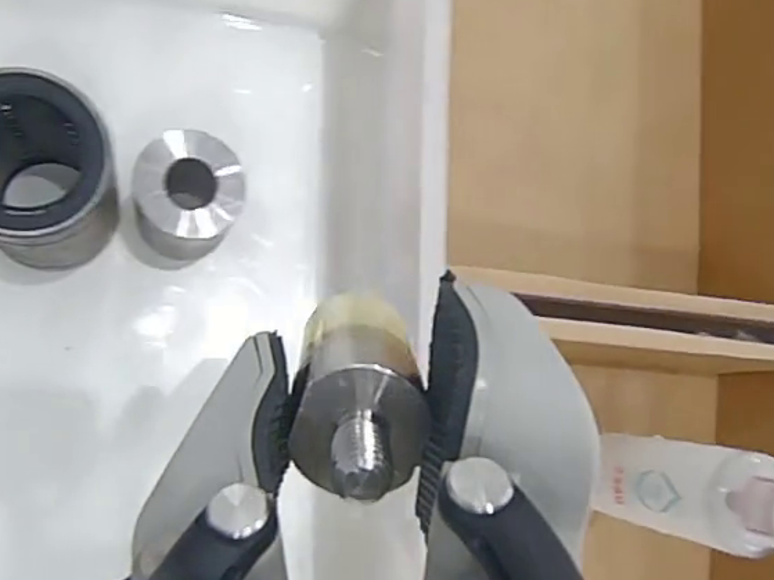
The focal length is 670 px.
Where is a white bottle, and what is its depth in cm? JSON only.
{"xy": [741, 503], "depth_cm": 23.7}
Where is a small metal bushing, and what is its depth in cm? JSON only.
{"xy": [14, 148], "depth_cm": 23.2}
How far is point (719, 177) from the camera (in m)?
0.355
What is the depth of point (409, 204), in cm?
21.9
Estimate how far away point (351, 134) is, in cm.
28.8
